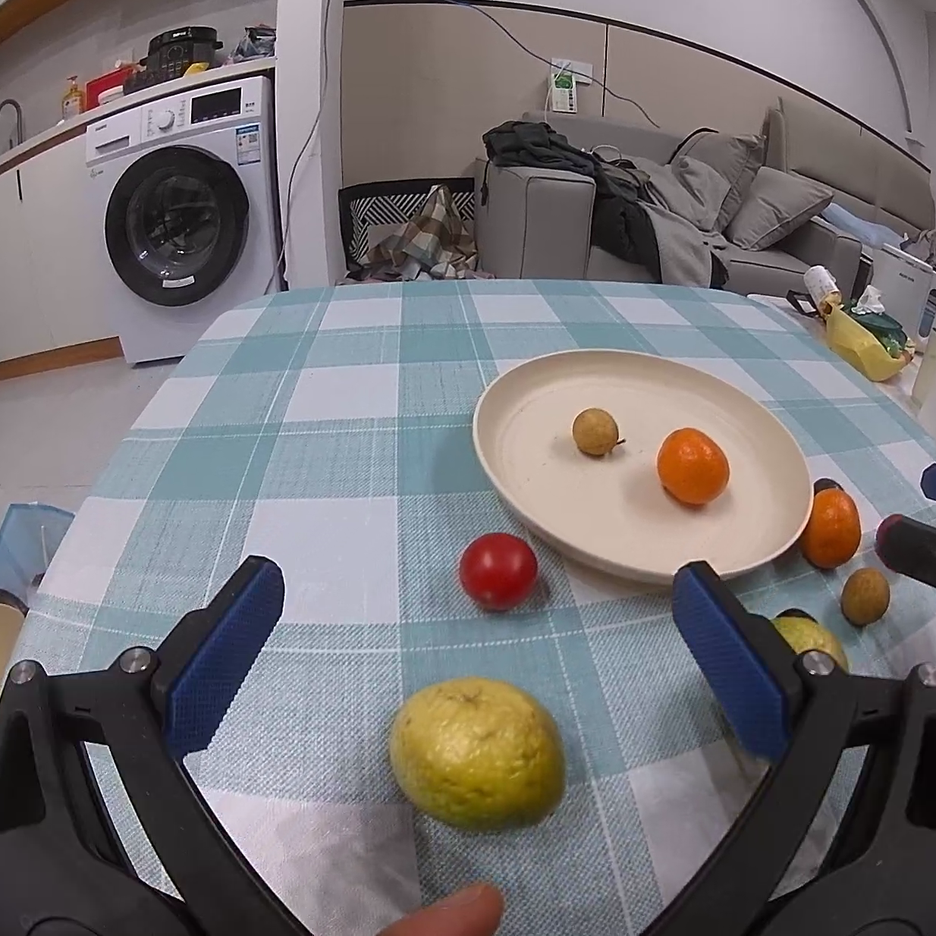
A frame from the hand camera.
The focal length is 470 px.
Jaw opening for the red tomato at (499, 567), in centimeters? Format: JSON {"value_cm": 3.2}
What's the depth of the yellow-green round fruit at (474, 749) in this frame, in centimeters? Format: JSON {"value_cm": 10.2}
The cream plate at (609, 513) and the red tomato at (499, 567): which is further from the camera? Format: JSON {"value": "cream plate"}
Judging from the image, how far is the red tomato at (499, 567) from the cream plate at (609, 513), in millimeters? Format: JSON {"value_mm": 84}
